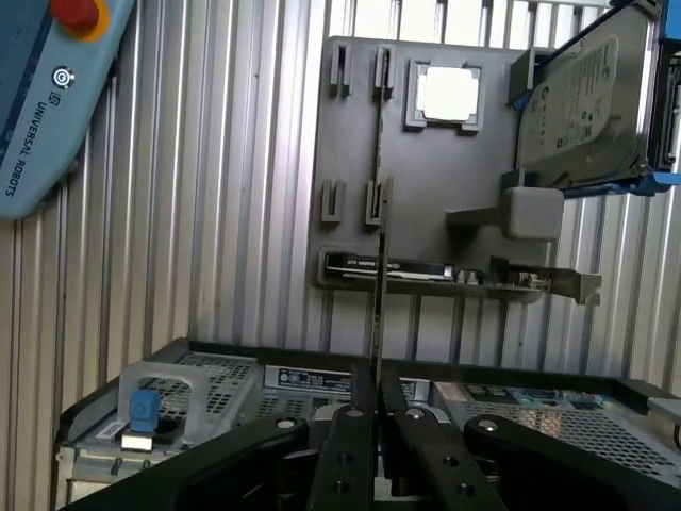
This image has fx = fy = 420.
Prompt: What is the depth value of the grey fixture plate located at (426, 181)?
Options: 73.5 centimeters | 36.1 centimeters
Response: 36.1 centimeters

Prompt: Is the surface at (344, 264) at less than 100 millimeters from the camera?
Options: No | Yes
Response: No

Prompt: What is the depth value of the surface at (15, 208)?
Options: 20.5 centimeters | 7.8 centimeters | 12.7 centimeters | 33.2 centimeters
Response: 33.2 centimeters

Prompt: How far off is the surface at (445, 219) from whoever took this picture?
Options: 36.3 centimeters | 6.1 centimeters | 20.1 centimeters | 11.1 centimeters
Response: 36.3 centimeters

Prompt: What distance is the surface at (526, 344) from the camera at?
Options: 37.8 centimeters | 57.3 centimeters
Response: 37.8 centimeters

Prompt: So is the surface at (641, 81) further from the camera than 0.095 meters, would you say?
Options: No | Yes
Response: Yes

